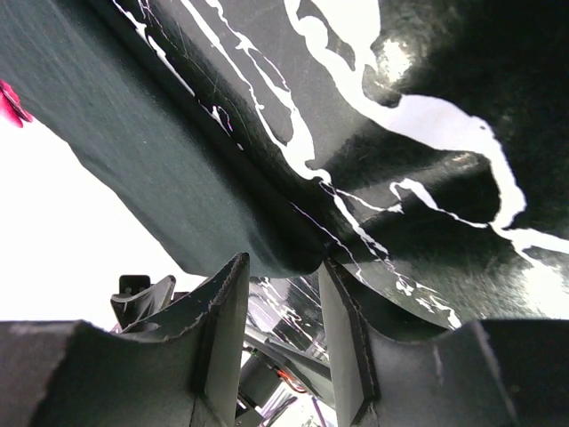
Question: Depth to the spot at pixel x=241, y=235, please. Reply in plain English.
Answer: 6.4 inches.

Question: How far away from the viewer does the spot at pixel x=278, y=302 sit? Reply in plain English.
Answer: Roughly 10.4 inches from the viewpoint.

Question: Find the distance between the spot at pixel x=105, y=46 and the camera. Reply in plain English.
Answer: Maybe 4.9 inches.

